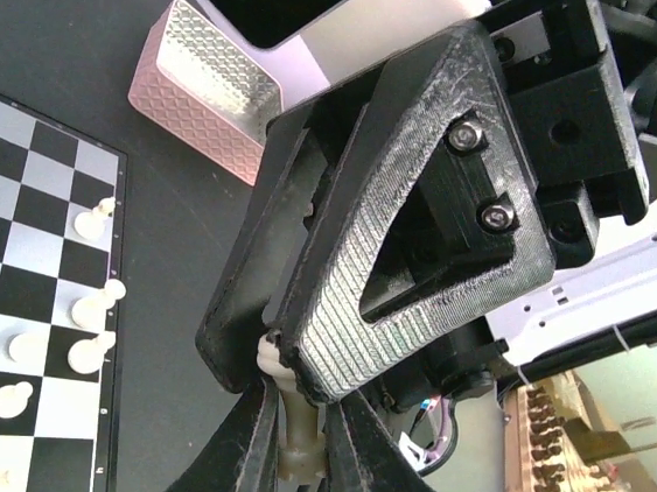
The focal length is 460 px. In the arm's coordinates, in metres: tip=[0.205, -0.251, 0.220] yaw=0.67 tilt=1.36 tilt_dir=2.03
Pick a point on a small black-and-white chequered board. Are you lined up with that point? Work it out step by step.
Small black-and-white chequered board: pixel (12, 175)
Where the gripper would land, going straight down: (303, 405)
Offset right in the picture: about -0.084 m
Offset up in the picture: about 0.200 m
Picture right, in the arm's axes = (cos(yaw), sin(yaw)) = (cos(0.67), sin(0.67)) = (0.784, 0.621)
Picture up, in the arm's axes = (-sin(yaw), cos(yaw)) = (-0.621, 0.784)
Move = offset right * picture right + offset up * picture up = -0.084 * (0.784, 0.621) + 0.200 * (-0.621, 0.784) = (-0.190, 0.105) m
New position = tip + move = (0.205, -0.251) + (-0.190, 0.105) = (0.015, -0.146) m
Distance to move = sqrt((-0.190)^2 + 0.105^2) = 0.217 m
Lined up (within 0.02 m)? 0.217 >= 0.02, so no
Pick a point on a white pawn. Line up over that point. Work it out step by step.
White pawn: pixel (90, 222)
Where the gripper would land, going straight down: (303, 405)
Offset right in the picture: about -0.028 m
Offset up in the picture: about 0.197 m
Picture right, in the arm's axes = (cos(yaw), sin(yaw)) = (cos(0.67), sin(0.67)) = (0.784, 0.621)
Picture up, in the arm's axes = (-sin(yaw), cos(yaw)) = (-0.621, 0.784)
Move = offset right * picture right + offset up * picture up = -0.028 * (0.784, 0.621) + 0.197 * (-0.621, 0.784) = (-0.144, 0.137) m
New position = tip + move = (0.205, -0.251) + (-0.144, 0.137) = (0.061, -0.114) m
Distance to move = sqrt((-0.144)^2 + 0.137^2) = 0.199 m
Lined up before moving (within 0.02 m)? 0.199 >= 0.02, so no
